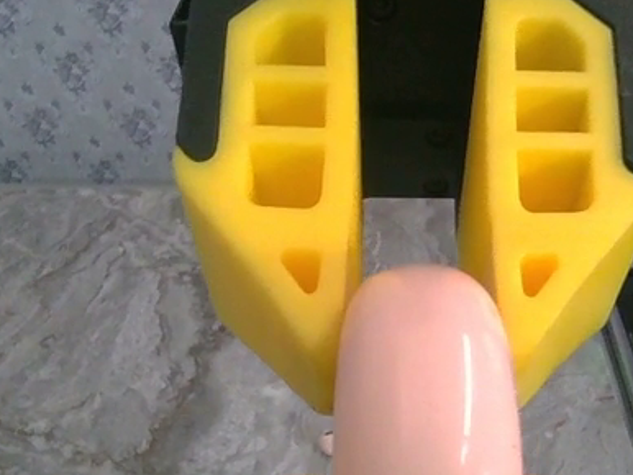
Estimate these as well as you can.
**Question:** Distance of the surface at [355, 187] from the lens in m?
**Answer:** approx. 0.08 m

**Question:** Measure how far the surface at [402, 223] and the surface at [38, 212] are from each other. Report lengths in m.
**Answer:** approx. 0.37 m

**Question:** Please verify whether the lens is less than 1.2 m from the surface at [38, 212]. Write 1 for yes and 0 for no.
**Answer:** 1

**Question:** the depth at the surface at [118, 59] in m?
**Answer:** approx. 0.71 m

